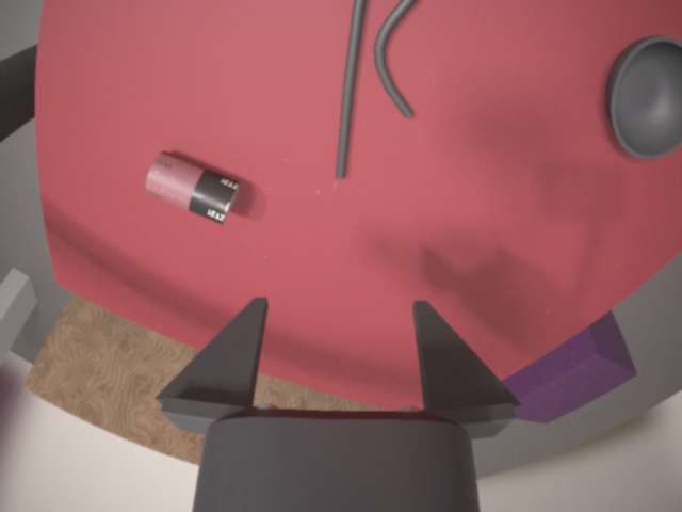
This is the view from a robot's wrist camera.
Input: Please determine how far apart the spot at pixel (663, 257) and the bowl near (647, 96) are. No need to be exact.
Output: Looks like 19 centimetres.
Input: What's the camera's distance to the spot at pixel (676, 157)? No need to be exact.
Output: It's 18 centimetres away.
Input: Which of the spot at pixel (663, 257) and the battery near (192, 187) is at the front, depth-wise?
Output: The battery near (192, 187), by the look of it.
